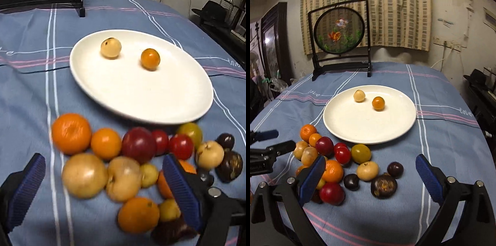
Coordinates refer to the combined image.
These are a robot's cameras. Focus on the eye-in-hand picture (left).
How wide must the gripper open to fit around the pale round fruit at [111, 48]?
3.8 centimeters
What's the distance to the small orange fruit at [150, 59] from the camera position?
31.7 centimeters
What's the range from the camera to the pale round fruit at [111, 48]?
32.1 centimeters
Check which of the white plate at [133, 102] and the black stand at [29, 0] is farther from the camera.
The black stand
